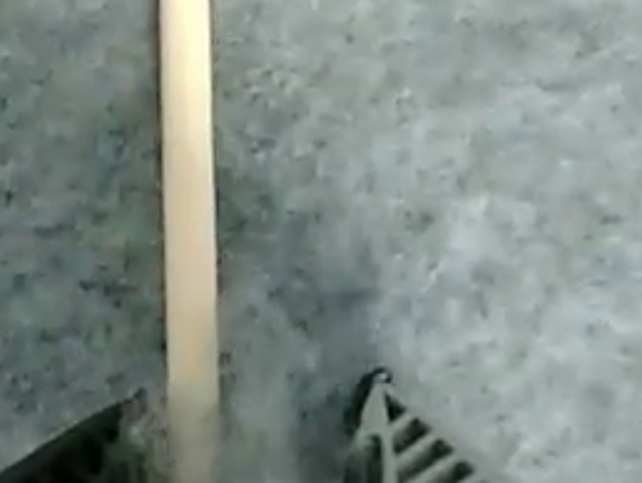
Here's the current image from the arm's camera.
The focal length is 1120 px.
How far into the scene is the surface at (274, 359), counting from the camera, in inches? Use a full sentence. The estimated depth of the surface at (274, 359) from the camera is 6.0 inches.
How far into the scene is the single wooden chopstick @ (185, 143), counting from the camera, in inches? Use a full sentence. The estimated depth of the single wooden chopstick @ (185, 143) from the camera is 5.8 inches.
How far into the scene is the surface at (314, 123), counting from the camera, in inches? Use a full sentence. The estimated depth of the surface at (314, 123) from the camera is 6.0 inches.
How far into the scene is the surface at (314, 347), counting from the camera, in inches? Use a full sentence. The estimated depth of the surface at (314, 347) from the camera is 6.0 inches.
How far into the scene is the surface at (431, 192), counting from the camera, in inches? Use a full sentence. The estimated depth of the surface at (431, 192) from the camera is 6.0 inches.
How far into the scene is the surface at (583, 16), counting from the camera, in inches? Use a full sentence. The estimated depth of the surface at (583, 16) from the camera is 5.9 inches.
